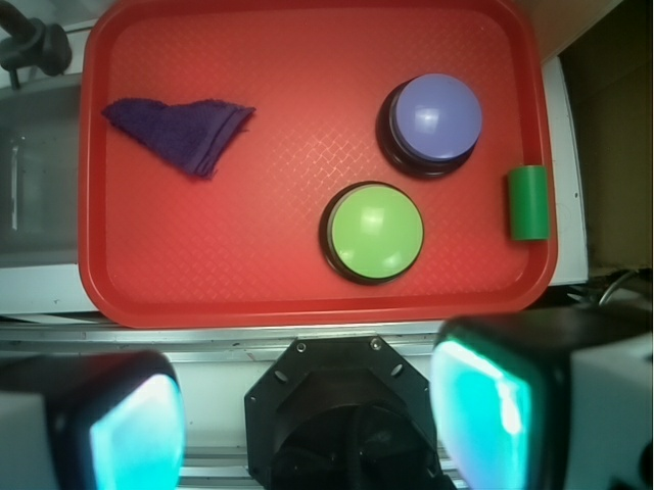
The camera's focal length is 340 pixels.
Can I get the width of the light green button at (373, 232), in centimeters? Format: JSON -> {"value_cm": 7.1}
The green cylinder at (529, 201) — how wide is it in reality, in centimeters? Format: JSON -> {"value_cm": 3.0}
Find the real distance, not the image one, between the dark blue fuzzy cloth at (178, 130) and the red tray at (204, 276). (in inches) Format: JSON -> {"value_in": 4.9}
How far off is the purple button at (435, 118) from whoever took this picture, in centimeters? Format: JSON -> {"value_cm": 26.1}
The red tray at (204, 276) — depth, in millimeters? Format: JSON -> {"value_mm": 286}
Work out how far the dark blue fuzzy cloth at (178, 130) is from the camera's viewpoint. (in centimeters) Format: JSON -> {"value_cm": 28.0}
